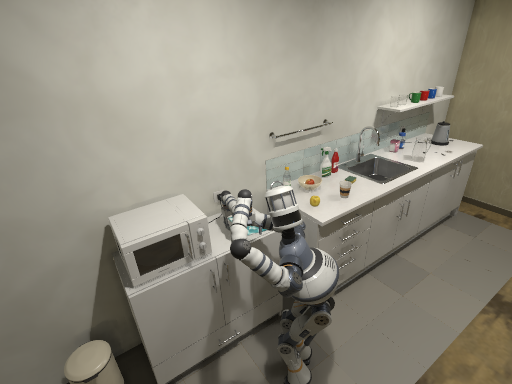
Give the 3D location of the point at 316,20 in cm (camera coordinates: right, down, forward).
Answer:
(43.0, -121.9, 205.5)

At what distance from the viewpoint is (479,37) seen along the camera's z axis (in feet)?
10.449

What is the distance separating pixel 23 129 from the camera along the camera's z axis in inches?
53.01

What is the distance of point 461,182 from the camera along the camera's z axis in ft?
10.504

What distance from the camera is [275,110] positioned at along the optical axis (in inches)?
83.88

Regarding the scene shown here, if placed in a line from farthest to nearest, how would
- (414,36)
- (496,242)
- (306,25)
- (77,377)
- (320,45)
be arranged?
(496,242) > (414,36) > (320,45) > (306,25) > (77,377)

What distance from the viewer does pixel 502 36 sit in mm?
3027

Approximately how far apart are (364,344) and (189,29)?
2.367m

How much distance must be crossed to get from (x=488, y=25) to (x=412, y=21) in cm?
115.8

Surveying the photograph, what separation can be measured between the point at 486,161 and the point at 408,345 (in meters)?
2.627

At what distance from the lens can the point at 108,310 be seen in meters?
1.933

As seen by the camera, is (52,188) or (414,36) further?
(414,36)

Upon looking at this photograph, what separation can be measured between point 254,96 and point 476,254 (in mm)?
2713

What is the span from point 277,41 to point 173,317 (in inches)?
73.39

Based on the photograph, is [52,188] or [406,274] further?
[406,274]

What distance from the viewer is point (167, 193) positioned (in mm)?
1875

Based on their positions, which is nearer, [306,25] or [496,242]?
[306,25]

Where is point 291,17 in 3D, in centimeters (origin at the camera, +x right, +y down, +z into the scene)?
(23.7, -116.7, 193.4)

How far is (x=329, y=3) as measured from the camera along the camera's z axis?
206.7 centimetres

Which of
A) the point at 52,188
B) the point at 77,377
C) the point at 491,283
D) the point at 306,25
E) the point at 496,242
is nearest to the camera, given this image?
the point at 52,188

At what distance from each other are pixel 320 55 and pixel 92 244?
2.038m

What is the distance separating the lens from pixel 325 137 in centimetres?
254.3

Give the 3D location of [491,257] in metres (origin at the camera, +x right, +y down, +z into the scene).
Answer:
(2.314, 0.644, 2.842)
